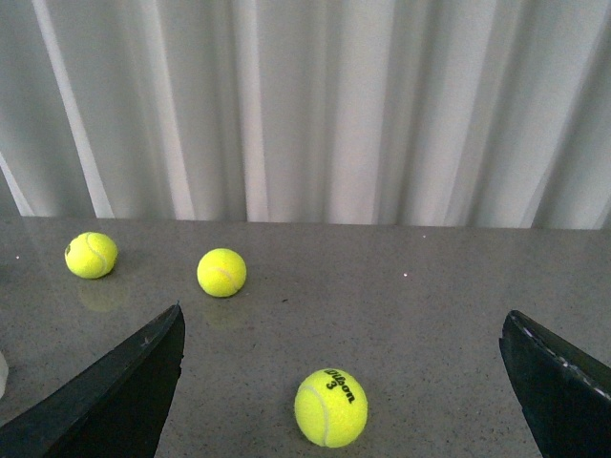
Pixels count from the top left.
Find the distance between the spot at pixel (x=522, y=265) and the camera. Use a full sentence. Looking through the camera, the spot at pixel (x=522, y=265) is about 0.633 m away.
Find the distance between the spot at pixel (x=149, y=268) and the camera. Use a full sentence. Looking through the camera, the spot at pixel (x=149, y=268) is about 0.599 m away.
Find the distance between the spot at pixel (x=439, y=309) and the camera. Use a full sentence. Looking through the camera, the spot at pixel (x=439, y=309) is about 0.530 m away.
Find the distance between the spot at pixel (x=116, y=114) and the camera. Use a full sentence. Looking through the camera, the spot at pixel (x=116, y=114) is about 0.663 m away.
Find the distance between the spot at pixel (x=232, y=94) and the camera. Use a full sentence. Looking through the camera, the spot at pixel (x=232, y=94) is about 0.643 m away.
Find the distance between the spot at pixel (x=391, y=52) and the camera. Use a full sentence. Looking through the camera, the spot at pixel (x=391, y=52) is about 0.581 m away.
